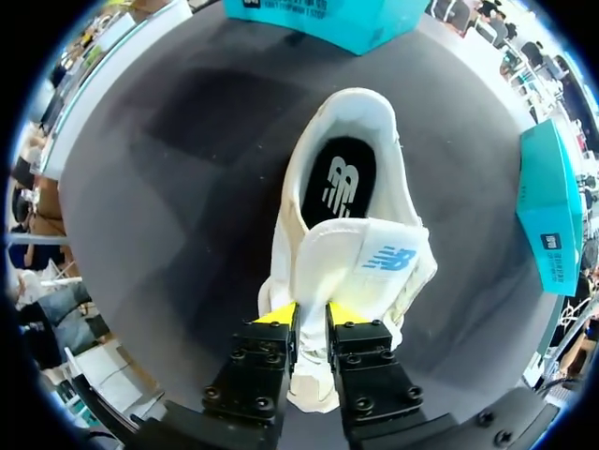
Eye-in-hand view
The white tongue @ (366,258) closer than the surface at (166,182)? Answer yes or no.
yes

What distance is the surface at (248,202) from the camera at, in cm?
That's 20.2 cm.

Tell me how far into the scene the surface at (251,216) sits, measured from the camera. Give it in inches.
Somewhere near 7.9 in.

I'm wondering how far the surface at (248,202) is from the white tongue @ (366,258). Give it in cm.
Straight line: 15.2 cm.

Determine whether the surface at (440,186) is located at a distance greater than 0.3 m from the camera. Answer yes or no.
no

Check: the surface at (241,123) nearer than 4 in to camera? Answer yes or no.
no

